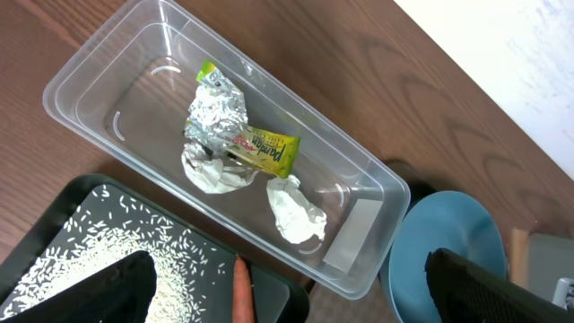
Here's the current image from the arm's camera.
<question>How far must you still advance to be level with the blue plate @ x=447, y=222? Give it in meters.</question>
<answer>0.280</answer>
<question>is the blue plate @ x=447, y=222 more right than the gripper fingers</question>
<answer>Yep.</answer>
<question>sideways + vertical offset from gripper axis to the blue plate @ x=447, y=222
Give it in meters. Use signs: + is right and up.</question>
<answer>0.237, -0.201</answer>
